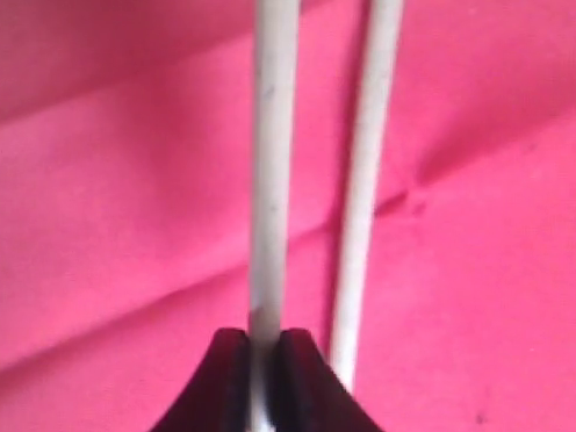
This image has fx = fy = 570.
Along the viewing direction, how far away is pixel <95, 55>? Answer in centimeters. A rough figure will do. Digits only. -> 12
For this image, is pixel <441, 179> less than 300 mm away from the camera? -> Yes.
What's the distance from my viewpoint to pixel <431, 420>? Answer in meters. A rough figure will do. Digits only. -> 0.17
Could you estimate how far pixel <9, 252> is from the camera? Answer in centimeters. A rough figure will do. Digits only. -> 13
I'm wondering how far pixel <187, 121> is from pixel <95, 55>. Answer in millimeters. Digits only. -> 24
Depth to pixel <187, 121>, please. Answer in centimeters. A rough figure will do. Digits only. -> 13
